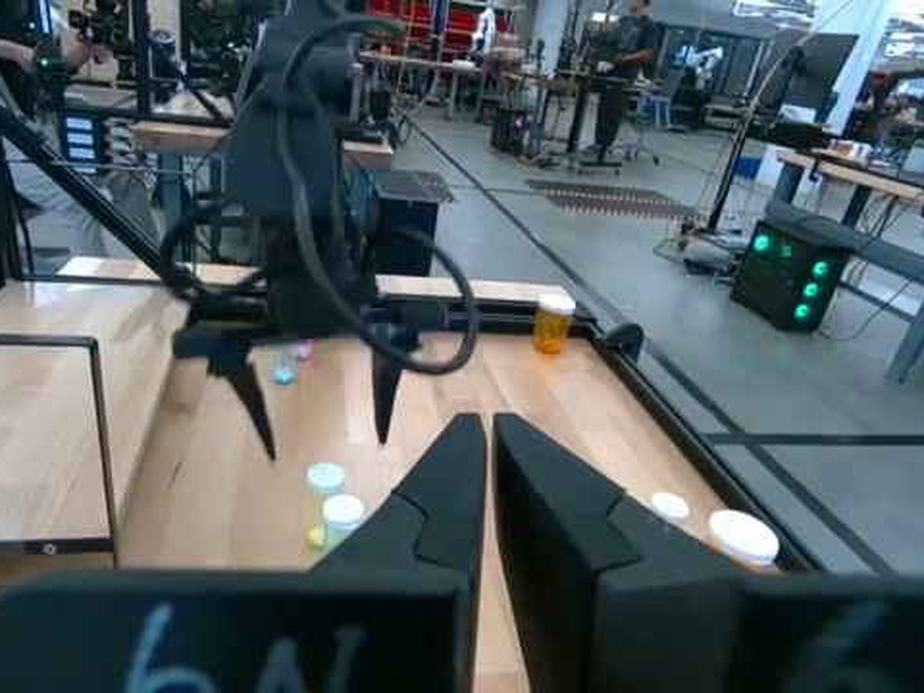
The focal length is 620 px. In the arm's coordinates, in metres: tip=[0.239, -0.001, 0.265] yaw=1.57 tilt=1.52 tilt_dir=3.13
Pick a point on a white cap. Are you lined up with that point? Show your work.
White cap: at (744, 536)
Where the gripper would land if lowered vertically: below the image
Gap right in the image ≈ 0.240 m
Gap up in the image ≈ 0.248 m
Image right, in the arm's axes = (cos(yaw), sin(yaw)) = (cos(1.57), sin(1.57)) = (0.001, 1.000)
Image up, in the arm's axes = (-sin(yaw), cos(yaw)) = (-1.000, 0.001)
Move = gap right · image right + gap up · image up = 0.240 · (0.001, 1.000) + 0.248 · (-1.000, 0.001) = (-0.248, 0.240) m
Goal = tip + move = (0.239, -0.001) + (-0.248, 0.240) = (-0.009, 0.239) m
Length of the move = √((-0.248)² + 0.240²) = 0.345 m
Lined up (within 0.02 m)? 0.345 ≥ 0.02, so no
